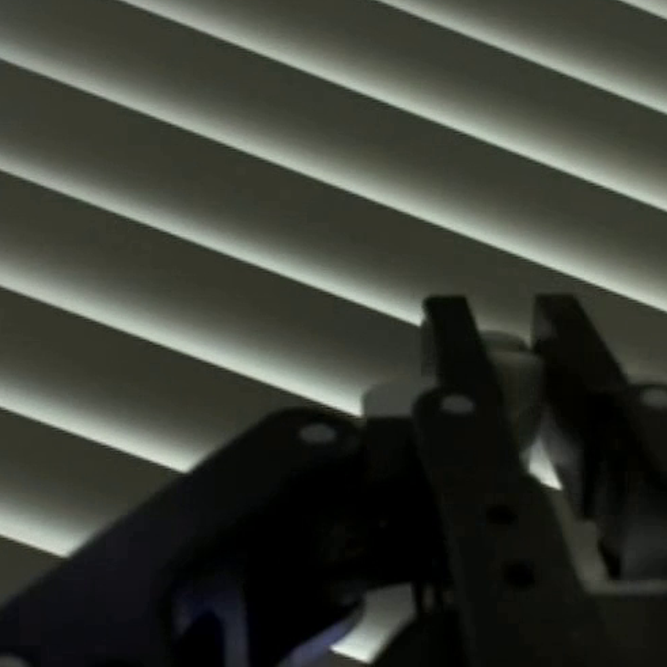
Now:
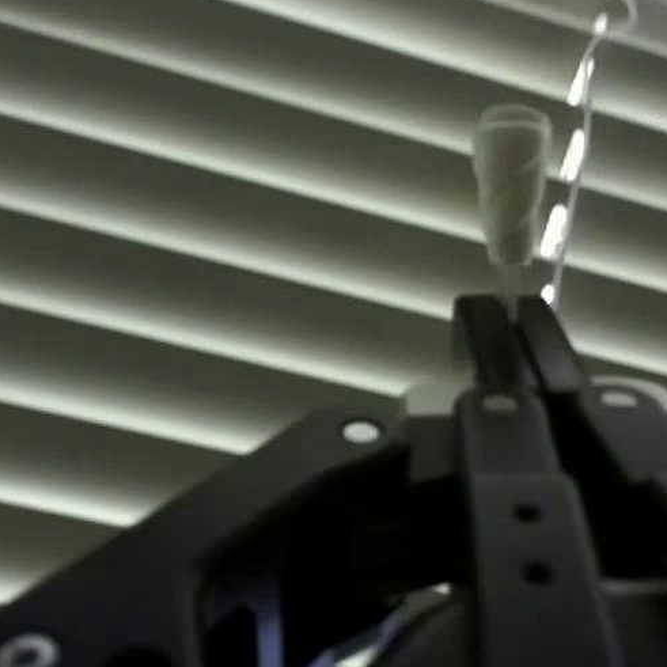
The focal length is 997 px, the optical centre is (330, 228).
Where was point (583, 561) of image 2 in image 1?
on the gripper
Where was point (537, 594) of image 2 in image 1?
on the gripper
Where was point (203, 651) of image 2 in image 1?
on the gripper
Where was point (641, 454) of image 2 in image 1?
on the gripper
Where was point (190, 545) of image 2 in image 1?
on the gripper
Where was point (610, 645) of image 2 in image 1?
on the gripper
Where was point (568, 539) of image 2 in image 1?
on the gripper
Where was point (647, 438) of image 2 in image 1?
on the gripper
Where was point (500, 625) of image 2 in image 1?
on the gripper
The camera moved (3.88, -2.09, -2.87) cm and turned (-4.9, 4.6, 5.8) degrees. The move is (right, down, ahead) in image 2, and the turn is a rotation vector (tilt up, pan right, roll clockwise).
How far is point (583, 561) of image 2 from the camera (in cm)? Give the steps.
In image 1: it moves with the camera, so can't triangulate
Estimated depth ≈ 9.1 cm
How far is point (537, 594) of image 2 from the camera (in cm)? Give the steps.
In image 1: it moves with the camera, so can't triangulate
Estimated depth ≈ 8.6 cm
